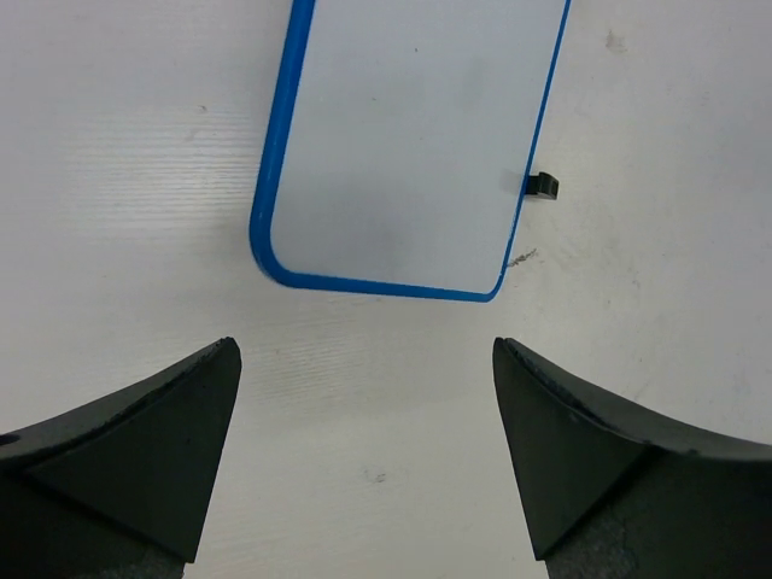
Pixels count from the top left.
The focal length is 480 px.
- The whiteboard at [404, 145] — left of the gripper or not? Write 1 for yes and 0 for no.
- 0
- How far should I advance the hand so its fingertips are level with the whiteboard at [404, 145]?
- 0.096m
